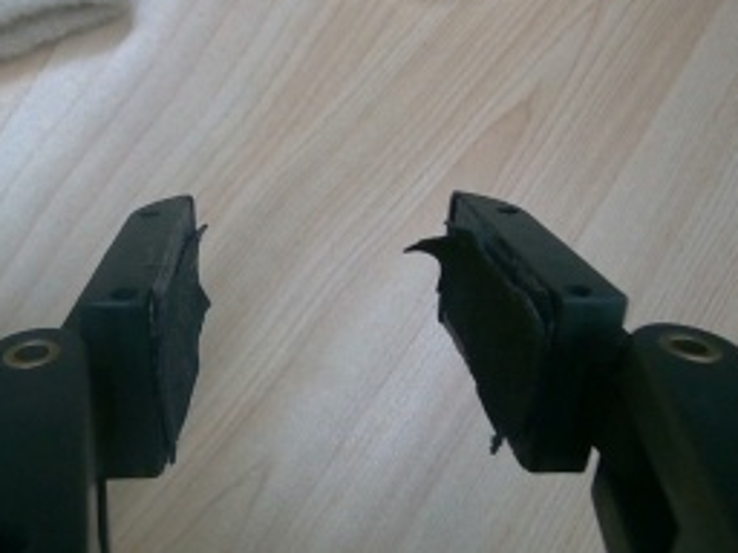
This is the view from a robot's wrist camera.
Judge whether the surface at (53, 349) lies more than 0.035 m away from the camera. Reply YES or NO.
Answer: YES
Judge whether the surface at (110, 413) lies more than 0.033 m away from the camera. Reply YES or NO.
Answer: YES
Judge whether the surface at (410, 200) lies more than 0.09 m away from the camera. Reply YES or NO.
Answer: YES
Judge whether the surface at (269, 485) lies more than 0.095 m away from the camera. Reply YES or NO.
Answer: YES
Judge whether the surface at (229, 275) lies more than 0.096 m away from the camera. Reply YES or NO.
Answer: YES
Judge whether the surface at (309, 433) lies more than 0.4 m away from the camera. Reply YES or NO.
Answer: NO
